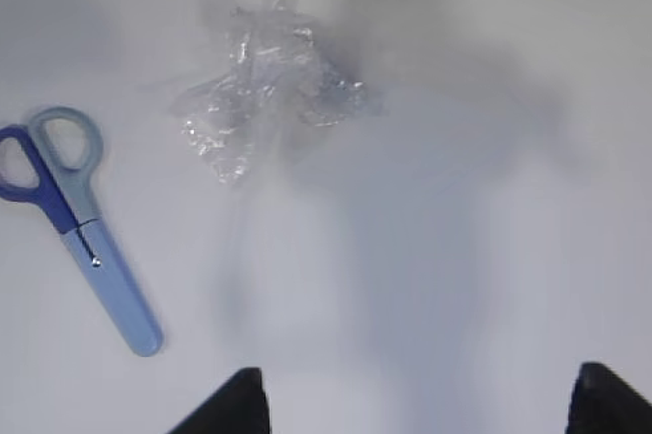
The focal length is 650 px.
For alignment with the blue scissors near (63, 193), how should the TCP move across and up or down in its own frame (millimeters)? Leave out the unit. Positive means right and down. -162, 31
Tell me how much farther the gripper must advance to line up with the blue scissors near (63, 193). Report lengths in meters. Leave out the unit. 0.194
